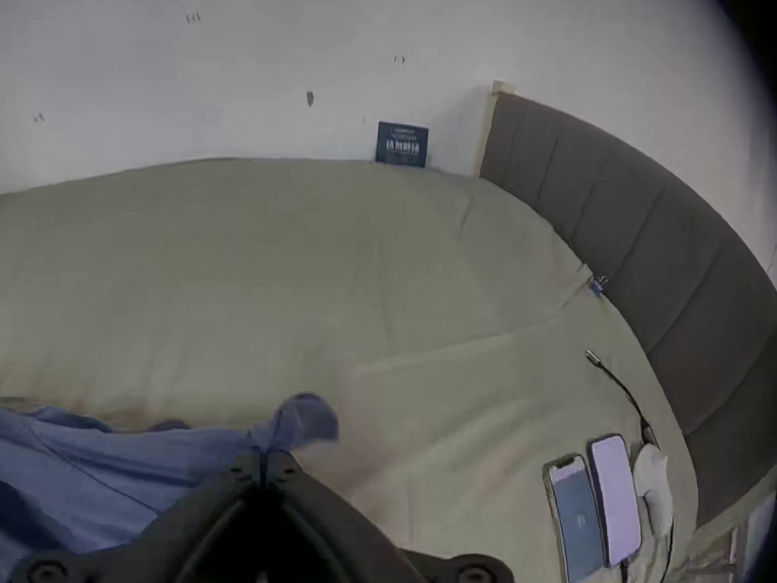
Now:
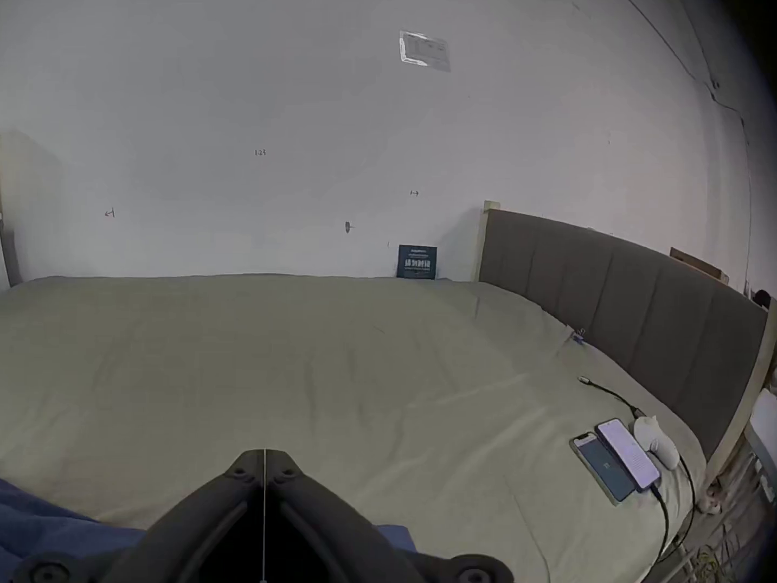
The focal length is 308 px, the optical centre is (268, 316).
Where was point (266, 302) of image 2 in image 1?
[185, 199]
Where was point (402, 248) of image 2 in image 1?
[383, 126]
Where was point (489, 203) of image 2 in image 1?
[500, 84]
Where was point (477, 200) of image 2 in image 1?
[483, 79]
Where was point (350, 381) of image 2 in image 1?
[232, 325]
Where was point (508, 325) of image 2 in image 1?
[504, 247]
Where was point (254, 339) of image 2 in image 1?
[142, 257]
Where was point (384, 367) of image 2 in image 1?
[292, 303]
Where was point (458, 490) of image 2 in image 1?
hidden
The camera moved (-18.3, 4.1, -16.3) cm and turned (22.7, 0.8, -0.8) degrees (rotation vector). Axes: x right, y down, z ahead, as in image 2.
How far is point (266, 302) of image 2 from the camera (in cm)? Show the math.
Same point in image 1: (185, 199)
Lens distortion: too large to triangulate
Depth ≈ 84.0 cm
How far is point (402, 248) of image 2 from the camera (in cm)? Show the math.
Same point in image 1: (383, 126)
Lens distortion: too large to triangulate
Depth ≈ 115.1 cm
